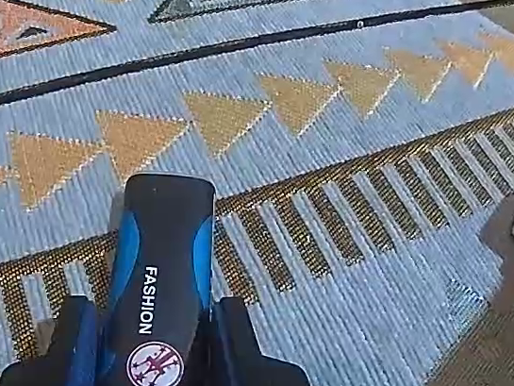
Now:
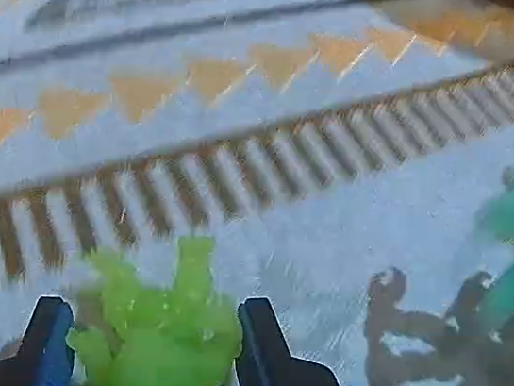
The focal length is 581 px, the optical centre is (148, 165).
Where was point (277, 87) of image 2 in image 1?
[422, 96]
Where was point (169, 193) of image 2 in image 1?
[345, 214]
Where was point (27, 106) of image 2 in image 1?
[175, 113]
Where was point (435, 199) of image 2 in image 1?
out of view
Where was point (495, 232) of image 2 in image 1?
out of view
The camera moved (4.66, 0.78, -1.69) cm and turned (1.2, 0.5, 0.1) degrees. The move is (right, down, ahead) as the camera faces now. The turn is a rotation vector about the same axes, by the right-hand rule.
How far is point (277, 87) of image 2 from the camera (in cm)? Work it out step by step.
Match in image 1: (422, 96)
Lens distortion: too large to triangulate
Depth ≈ 20.0 cm
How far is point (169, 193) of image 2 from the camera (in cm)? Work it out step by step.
Match in image 1: (345, 214)
Lens distortion: too large to triangulate
Depth ≈ 16.8 cm
